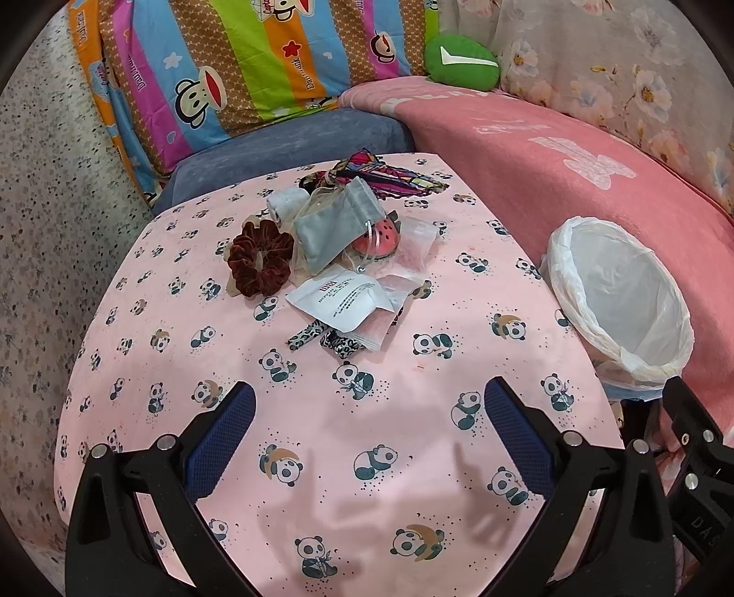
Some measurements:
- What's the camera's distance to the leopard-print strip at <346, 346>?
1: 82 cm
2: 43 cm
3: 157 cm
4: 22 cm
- 4
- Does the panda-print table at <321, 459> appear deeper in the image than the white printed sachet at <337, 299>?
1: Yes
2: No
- 2
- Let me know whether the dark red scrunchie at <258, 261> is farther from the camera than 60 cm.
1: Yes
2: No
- 2
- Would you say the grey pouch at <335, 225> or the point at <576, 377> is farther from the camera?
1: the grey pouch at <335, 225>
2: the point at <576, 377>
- 1
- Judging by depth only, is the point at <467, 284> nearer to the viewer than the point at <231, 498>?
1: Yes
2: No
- 2
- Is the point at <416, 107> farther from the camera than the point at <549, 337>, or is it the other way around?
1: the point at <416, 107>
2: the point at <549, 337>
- 1
